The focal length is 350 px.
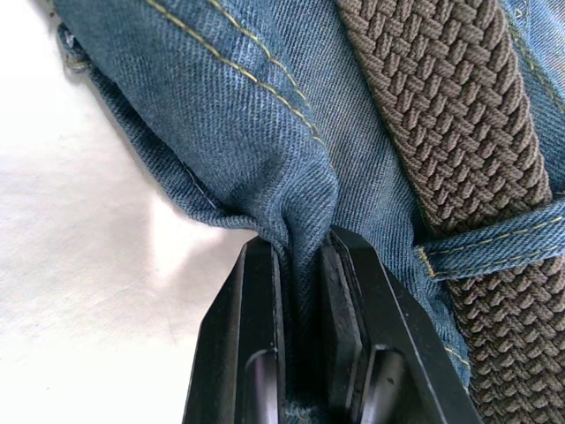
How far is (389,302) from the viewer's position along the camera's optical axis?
64 mm

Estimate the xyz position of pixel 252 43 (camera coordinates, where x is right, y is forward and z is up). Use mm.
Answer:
(-6, 68, 33)

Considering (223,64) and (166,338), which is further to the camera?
(166,338)

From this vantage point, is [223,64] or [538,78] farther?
[538,78]

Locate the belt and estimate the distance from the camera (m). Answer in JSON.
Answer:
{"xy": [440, 132], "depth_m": 0.089}

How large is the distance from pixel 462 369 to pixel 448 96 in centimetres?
7.5

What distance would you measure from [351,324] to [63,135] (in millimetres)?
78

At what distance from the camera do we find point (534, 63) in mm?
97

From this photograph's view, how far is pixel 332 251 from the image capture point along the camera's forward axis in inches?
3.05

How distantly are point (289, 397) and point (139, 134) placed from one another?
0.071 metres

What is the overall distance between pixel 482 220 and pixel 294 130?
59 mm

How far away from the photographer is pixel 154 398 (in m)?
0.094

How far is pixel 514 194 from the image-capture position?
8.7 centimetres

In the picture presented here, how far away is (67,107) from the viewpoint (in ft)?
0.266

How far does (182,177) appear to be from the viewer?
88 millimetres

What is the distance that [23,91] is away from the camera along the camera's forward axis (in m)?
0.078

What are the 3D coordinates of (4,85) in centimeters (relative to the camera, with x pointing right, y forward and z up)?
(-6.2, 7.6, 2.8)
